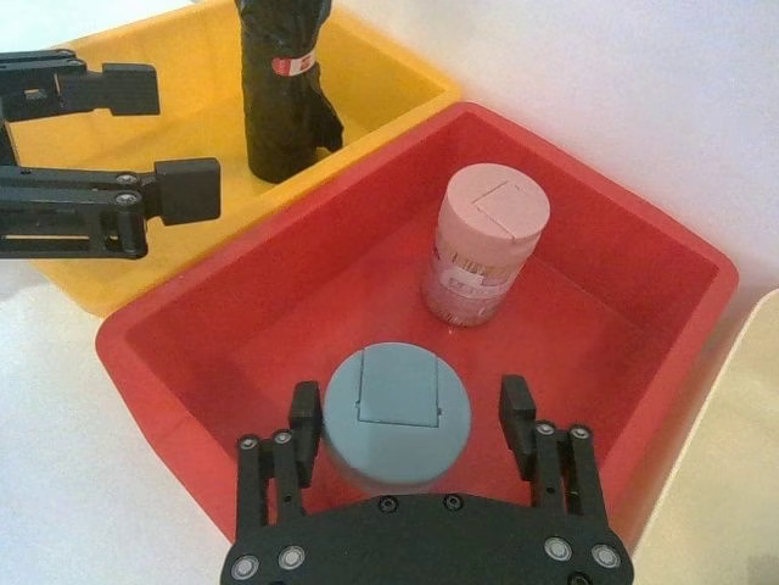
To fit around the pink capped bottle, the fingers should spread 5cm.
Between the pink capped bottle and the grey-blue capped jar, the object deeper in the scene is the pink capped bottle.
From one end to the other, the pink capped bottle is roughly 9cm.
